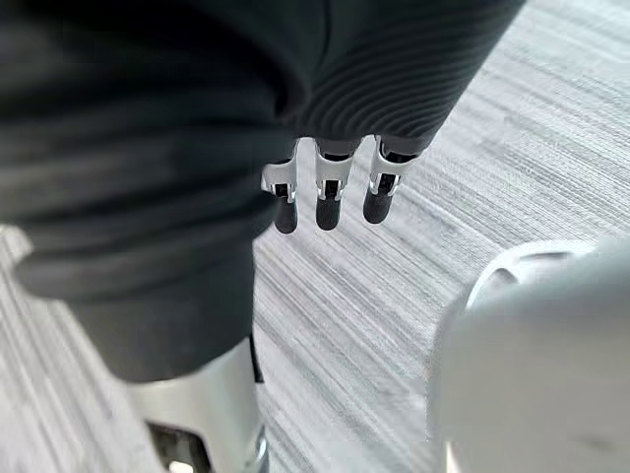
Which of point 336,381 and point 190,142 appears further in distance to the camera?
point 336,381

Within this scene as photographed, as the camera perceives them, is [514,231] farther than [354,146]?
Yes

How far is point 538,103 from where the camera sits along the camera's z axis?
520 millimetres

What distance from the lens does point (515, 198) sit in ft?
1.63

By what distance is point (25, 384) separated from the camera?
76.9cm

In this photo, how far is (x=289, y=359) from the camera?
55.6 centimetres

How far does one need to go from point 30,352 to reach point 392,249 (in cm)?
97.4

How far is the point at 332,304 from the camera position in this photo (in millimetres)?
556

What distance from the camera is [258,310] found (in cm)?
60.4

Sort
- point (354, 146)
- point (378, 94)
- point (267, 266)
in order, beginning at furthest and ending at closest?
1. point (267, 266)
2. point (354, 146)
3. point (378, 94)

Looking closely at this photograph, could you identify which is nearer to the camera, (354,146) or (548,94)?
(354,146)

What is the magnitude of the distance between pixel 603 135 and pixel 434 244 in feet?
1.05

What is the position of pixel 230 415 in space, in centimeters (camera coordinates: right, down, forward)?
(-1.7, 3.6, 6.5)

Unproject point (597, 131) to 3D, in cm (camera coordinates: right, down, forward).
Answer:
(47.5, -19.3, 48.3)

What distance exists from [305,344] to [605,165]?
57.7 centimetres

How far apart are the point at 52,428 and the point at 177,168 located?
100.2 cm

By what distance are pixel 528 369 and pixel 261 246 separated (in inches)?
19.63

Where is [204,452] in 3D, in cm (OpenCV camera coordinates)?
(-2.2, 4.4, 6.4)

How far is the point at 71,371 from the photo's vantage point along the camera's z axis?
0.73 metres

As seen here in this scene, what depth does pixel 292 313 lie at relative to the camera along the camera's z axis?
576 millimetres

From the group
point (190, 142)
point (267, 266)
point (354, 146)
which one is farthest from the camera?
point (267, 266)

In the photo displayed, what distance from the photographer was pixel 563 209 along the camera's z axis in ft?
1.55

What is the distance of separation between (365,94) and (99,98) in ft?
0.18
